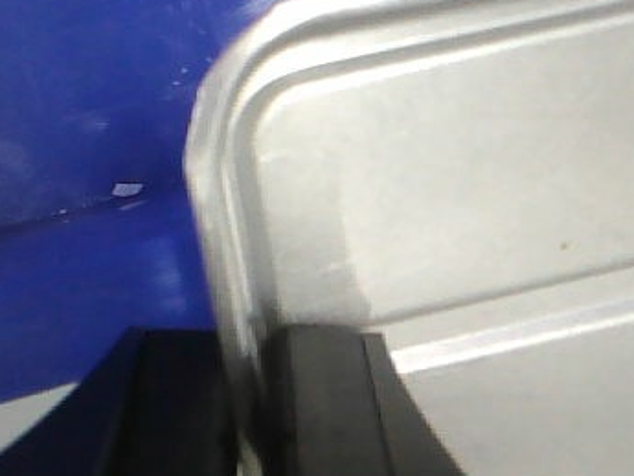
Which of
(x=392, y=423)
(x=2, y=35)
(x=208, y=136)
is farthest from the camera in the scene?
(x=2, y=35)

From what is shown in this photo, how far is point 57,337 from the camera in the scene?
136 millimetres

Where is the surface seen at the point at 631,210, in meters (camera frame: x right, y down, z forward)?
(0.045, -0.004, 0.135)

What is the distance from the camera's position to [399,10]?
0.390 feet

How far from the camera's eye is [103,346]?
0.136m

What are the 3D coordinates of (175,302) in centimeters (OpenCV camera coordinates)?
(-2.1, 1.0, 13.4)

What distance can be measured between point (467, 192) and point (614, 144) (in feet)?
0.073

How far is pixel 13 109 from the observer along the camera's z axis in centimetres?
29.2

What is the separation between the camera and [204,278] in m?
0.124

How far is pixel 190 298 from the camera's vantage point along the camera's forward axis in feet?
0.436

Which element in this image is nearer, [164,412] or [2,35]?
[164,412]

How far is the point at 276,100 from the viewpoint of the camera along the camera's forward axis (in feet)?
0.389

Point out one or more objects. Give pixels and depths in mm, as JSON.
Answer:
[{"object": "tray", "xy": [554, 182], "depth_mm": 131}]

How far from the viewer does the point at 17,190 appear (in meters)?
0.293

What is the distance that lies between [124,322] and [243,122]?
38 mm

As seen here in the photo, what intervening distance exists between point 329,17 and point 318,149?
0.68 inches

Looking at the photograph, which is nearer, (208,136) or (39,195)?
(208,136)
